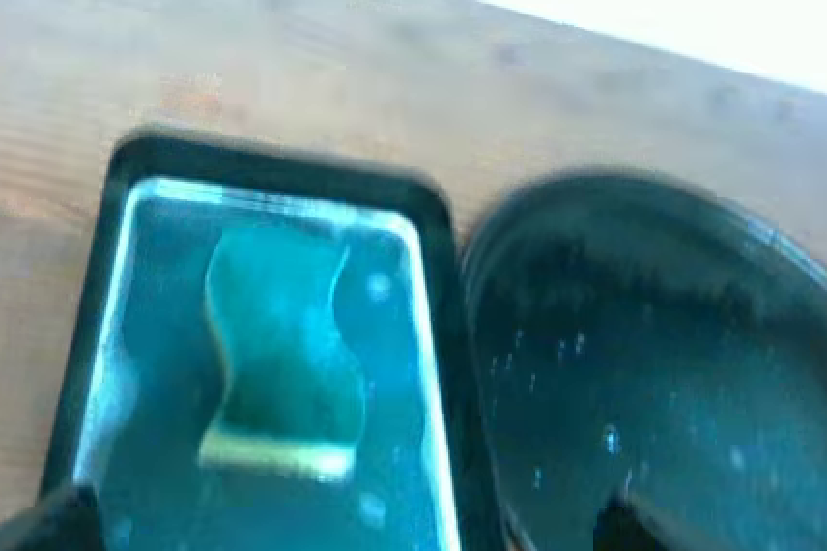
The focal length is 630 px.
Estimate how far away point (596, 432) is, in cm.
35.0
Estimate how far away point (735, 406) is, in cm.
39.1
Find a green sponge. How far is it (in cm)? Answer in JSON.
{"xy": [288, 422], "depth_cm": 28.2}
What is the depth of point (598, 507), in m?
0.33
